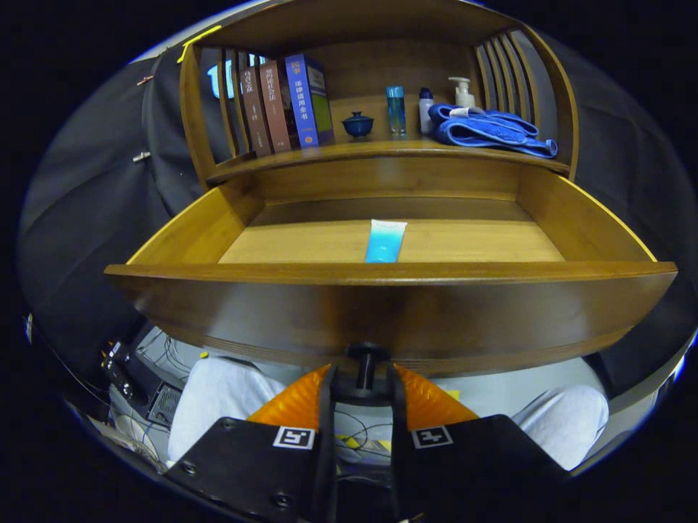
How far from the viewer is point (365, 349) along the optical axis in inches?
4.90

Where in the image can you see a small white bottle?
[424, 107]

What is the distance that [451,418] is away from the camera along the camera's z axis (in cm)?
6.6

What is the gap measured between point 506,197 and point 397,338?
15.76 inches

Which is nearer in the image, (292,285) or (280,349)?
(292,285)

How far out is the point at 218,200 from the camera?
32.4cm

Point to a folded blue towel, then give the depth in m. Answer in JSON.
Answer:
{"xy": [491, 131], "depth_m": 0.244}

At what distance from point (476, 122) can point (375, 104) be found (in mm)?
399

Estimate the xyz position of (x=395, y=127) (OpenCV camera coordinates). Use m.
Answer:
(0.102, -0.365, 0.471)

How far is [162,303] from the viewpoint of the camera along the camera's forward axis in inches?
6.01

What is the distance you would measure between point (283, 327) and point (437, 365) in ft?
0.33

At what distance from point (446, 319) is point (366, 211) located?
301 mm

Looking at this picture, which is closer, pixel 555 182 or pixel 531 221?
pixel 555 182

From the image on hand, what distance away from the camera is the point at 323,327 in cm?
12.2

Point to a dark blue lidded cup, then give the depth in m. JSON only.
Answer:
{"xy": [357, 124], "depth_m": 0.437}

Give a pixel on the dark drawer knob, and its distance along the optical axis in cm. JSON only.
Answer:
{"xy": [366, 361], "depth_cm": 12.1}

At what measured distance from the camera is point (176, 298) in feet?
0.45

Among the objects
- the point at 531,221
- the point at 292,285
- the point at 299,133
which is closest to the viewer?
the point at 292,285

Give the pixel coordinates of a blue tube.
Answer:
(385, 241)

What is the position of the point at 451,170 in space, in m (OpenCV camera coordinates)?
(0.169, -0.180, 0.350)

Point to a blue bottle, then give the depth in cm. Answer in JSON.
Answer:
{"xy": [395, 110], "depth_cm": 43.7}

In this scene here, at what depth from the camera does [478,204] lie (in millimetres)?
359

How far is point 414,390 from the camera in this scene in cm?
9.5
